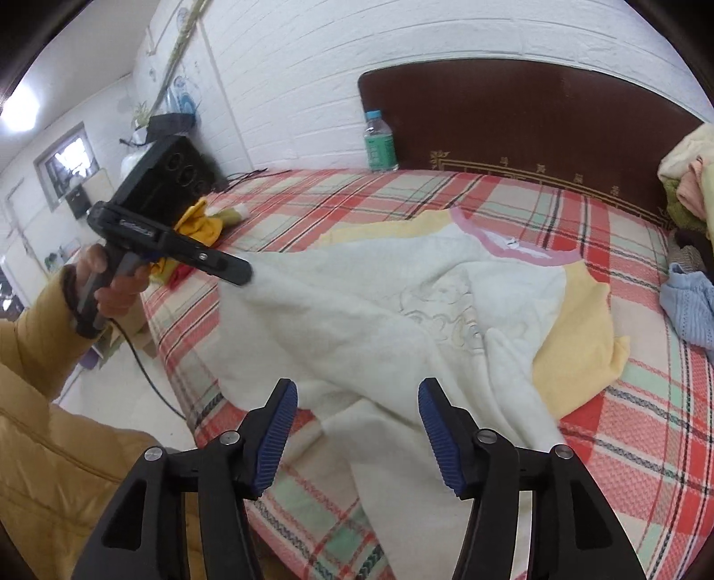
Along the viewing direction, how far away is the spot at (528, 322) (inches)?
roughly 7.7 in

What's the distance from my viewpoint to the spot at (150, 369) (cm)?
roughly 122.1 cm

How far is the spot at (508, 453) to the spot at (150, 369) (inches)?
roughly 67.6 in

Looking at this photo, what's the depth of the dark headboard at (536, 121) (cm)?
roughly 30.1 cm

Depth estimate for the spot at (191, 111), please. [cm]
roughly 89.9 cm

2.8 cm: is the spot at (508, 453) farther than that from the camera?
yes

